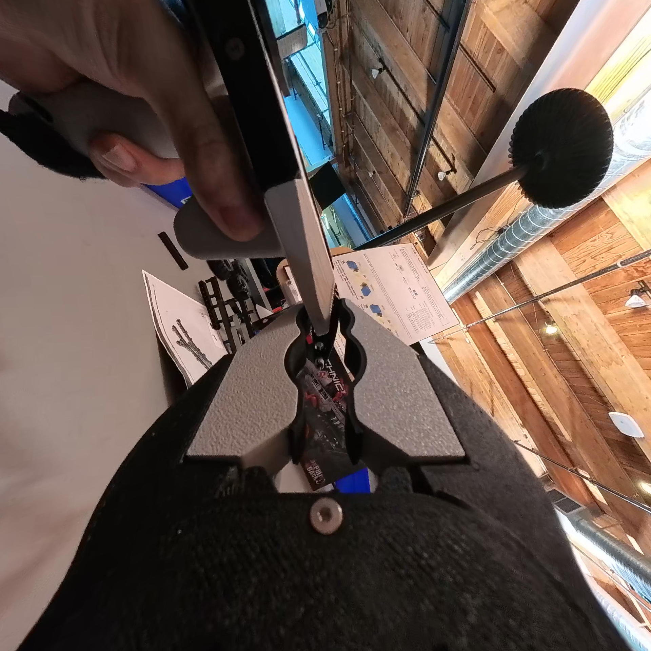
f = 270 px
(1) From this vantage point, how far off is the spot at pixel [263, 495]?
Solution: 0.05 m
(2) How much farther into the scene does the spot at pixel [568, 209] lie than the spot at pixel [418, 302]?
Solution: 1.19 m
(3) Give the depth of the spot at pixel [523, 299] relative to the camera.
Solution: 4.00 m
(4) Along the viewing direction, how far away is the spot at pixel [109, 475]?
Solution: 0.17 m
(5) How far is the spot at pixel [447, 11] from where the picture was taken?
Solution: 2.98 m
